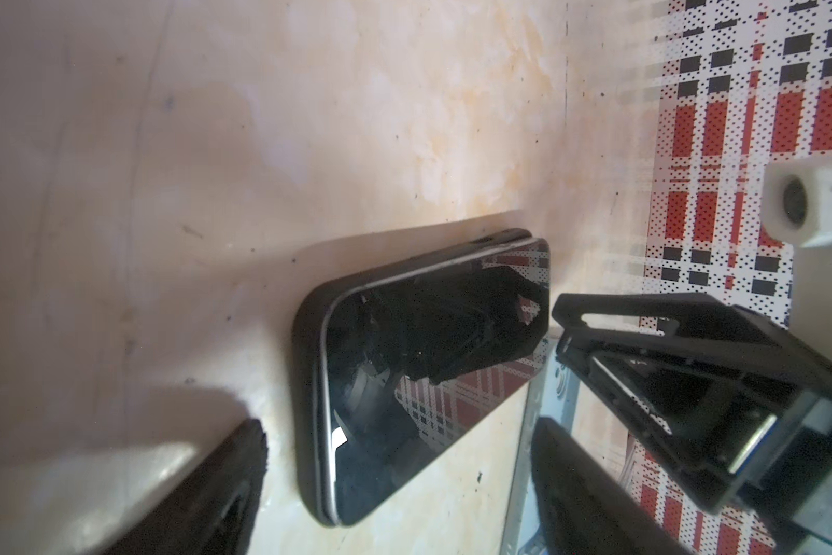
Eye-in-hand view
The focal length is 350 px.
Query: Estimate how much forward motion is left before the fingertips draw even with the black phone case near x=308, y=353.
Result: approximately 1.2 centimetres
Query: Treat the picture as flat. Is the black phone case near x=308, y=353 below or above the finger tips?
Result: above
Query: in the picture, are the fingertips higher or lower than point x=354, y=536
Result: higher
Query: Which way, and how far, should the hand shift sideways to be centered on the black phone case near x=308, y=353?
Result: left by 2.4 centimetres
